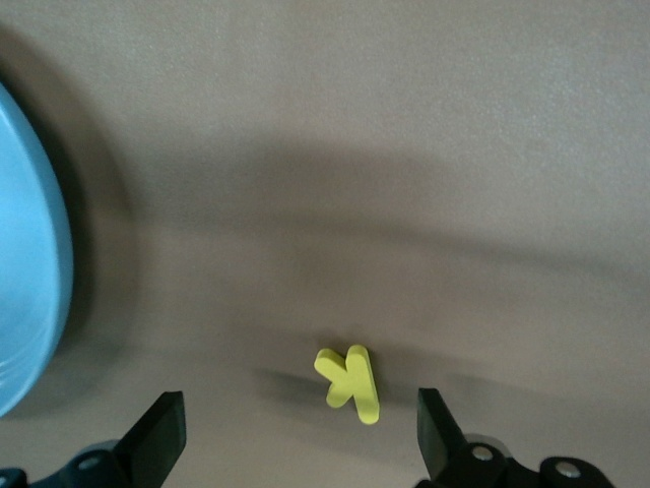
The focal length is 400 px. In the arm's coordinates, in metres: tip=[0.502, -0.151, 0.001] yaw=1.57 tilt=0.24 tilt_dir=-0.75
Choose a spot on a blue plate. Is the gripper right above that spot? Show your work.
Blue plate: pixel (37, 297)
Where the gripper would land: (308, 382)
Error right in the image ≈ -0.122 m
Error up in the image ≈ 0.039 m
Image right, in the arm's axes = (cos(yaw), sin(yaw)) = (cos(1.57), sin(1.57)) = (0.001, 1.000)
Image up, in the arm's axes = (-sin(yaw), cos(yaw)) = (-1.000, 0.001)
Move = error right × image right + error up × image up = -0.122 × (0.001, 1.000) + 0.039 × (-1.000, 0.001) = (-0.039, -0.122) m
New position = tip + move = (0.502, -0.151) + (-0.039, -0.122) = (0.463, -0.273) m
Distance to move = √((-0.039)² + (-0.122)²) = 0.128 m
Lined up (within 0.02 m)? 0.128 ≥ 0.02, so no
